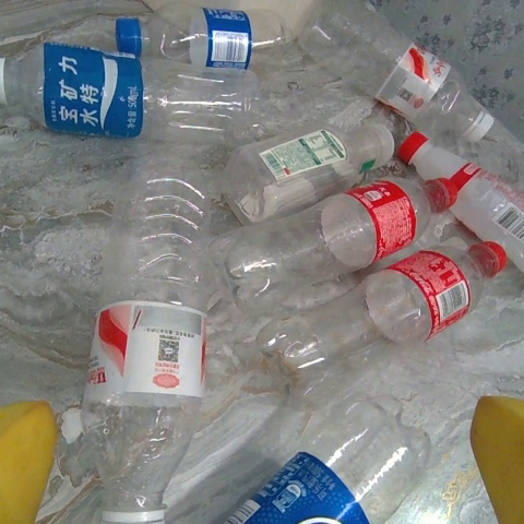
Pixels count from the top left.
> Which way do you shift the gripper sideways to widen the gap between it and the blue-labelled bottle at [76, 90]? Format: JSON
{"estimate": "right"}
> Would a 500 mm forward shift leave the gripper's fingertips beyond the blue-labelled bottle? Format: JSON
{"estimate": true}
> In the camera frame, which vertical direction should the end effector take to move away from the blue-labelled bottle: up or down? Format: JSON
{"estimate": "down"}
